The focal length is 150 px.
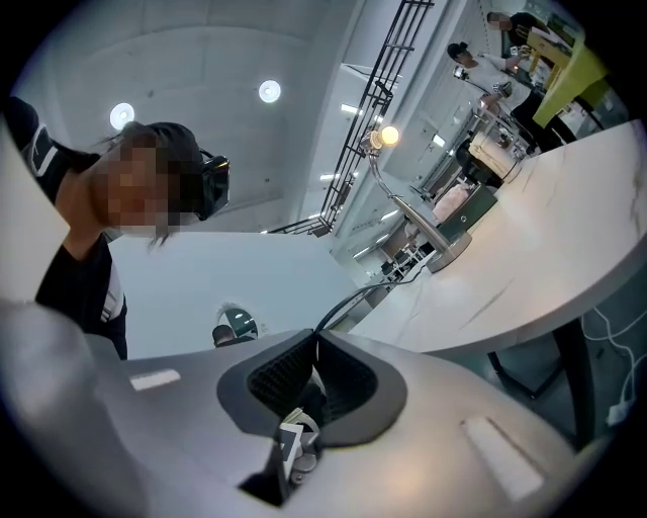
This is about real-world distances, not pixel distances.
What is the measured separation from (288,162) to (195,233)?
4343mm

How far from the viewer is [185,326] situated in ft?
4.273

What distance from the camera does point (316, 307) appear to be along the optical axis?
78.58 inches

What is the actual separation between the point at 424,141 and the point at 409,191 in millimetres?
1802

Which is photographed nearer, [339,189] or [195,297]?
[195,297]

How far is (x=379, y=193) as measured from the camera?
380.3 cm

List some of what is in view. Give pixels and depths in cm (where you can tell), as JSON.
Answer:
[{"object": "lamp", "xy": [408, 210], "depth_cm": 40.0}, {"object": "table", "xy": [545, 234]}]

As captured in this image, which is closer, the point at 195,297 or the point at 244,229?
the point at 195,297

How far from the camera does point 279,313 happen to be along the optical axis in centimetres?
179.6

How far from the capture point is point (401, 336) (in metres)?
0.193

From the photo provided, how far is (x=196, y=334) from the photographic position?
1.314m

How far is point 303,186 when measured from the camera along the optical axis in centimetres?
546.1

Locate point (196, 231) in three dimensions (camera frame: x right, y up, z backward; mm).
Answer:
(-4786, 906, -4969)

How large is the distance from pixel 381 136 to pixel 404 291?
48.5 centimetres

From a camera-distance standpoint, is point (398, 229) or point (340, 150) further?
point (398, 229)

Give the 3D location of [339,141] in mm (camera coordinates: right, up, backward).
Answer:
(743, 4400, -5126)

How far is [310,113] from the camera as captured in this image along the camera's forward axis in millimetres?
3428

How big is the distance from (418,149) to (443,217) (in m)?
4.065
